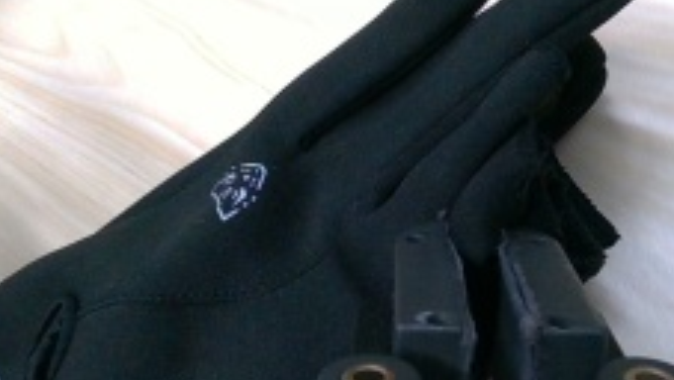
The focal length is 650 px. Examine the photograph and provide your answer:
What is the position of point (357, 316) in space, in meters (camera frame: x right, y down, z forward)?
(0.004, 0.021, 0.104)

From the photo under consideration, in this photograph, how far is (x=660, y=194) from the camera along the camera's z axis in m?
0.15

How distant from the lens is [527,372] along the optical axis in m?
0.07

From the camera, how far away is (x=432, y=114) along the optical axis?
0.12 meters

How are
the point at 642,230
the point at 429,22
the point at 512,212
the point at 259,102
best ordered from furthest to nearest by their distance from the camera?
the point at 259,102, the point at 642,230, the point at 429,22, the point at 512,212

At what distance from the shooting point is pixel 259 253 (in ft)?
0.39

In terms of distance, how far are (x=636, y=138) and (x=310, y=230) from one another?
0.318ft

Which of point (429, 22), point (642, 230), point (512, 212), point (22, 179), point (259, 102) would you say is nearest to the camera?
point (512, 212)

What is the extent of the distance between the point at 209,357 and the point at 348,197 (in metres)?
0.04

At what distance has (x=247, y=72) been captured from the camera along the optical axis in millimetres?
234

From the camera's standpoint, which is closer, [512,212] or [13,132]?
[512,212]

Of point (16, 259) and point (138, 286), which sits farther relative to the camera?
point (16, 259)

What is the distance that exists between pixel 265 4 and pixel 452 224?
17.1 cm

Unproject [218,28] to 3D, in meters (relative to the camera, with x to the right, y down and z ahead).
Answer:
(-0.044, -0.060, 0.252)

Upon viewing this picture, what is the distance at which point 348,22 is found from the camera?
0.23m

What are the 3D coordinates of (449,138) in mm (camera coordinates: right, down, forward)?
(20, -9, 111)

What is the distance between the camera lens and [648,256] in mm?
148

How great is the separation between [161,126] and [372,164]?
0.14m

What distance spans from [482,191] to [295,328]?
0.04 meters

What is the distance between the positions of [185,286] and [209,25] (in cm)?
16.0

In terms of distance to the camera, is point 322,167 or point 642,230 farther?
point 642,230

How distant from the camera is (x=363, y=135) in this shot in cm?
12.4

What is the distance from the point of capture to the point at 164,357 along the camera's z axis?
4.36 inches
